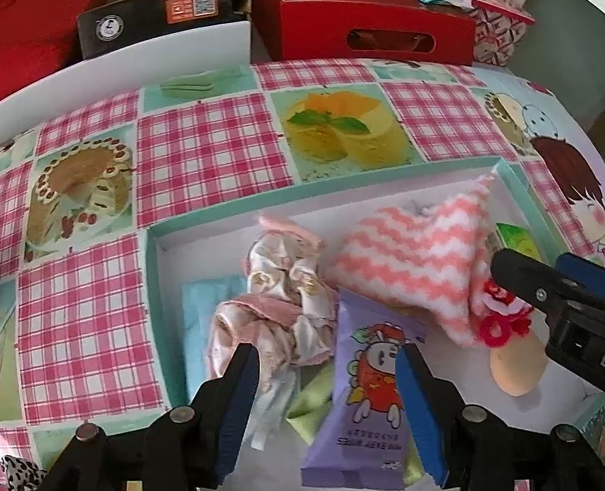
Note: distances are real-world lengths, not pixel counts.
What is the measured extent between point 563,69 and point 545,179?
982mm

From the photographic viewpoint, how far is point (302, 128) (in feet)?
0.913

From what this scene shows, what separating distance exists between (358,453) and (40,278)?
256 mm

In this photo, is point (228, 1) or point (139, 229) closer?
point (139, 229)

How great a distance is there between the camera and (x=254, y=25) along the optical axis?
46.7 cm

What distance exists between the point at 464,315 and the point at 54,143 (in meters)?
0.386

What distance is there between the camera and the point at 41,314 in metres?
0.189

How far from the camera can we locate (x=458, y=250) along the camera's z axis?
17.2 cm

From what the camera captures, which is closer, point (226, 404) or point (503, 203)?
point (226, 404)

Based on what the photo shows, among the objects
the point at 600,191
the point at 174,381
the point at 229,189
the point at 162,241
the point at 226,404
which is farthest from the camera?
the point at 600,191

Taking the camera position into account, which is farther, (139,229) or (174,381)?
(139,229)

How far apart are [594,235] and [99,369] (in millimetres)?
472

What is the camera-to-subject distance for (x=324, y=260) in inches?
8.63

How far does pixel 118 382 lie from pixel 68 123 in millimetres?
268

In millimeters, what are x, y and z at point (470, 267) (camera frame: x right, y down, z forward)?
(95, 11, 171)

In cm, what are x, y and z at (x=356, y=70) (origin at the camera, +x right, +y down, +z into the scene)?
(5.7, -19.5, 32.7)

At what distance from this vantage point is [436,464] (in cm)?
6.4

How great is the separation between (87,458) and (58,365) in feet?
0.563

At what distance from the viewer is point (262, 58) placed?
442mm

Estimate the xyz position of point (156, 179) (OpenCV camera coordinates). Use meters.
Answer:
(-0.118, -0.055, 0.245)

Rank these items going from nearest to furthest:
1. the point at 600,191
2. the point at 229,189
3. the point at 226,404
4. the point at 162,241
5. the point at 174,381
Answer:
the point at 226,404 → the point at 174,381 → the point at 162,241 → the point at 229,189 → the point at 600,191

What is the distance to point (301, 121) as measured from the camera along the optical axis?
282 mm

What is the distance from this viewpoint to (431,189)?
0.825 feet
